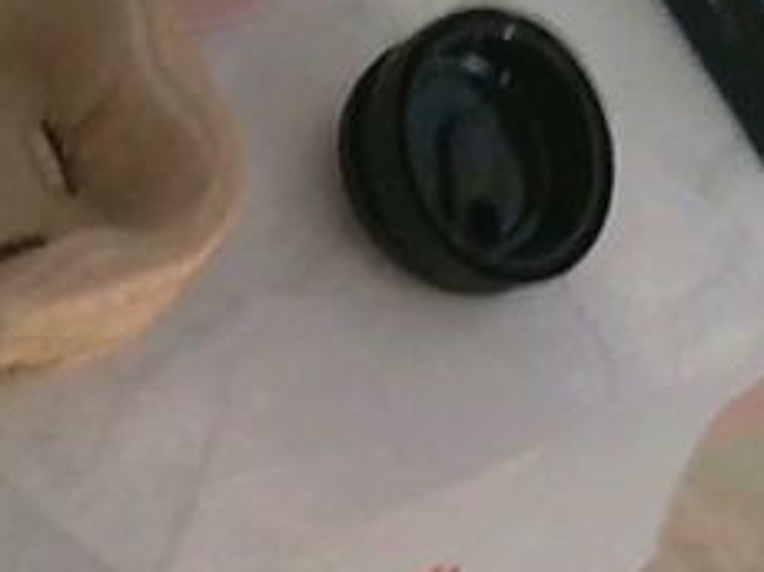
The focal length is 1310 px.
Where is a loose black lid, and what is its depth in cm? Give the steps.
Position in the image: (479, 147)
Edges: (432, 25), (519, 287)
Apparent size = √((519 − 432)² + (287 − 25)²) = 276 px
True size ≈ 8.5 cm
Distance = focal length × true size / apparent size = 1310 × 8.5 / 276 = 40.3 cm
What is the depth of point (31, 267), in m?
0.298
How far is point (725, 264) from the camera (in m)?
0.492
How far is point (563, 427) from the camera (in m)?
0.444
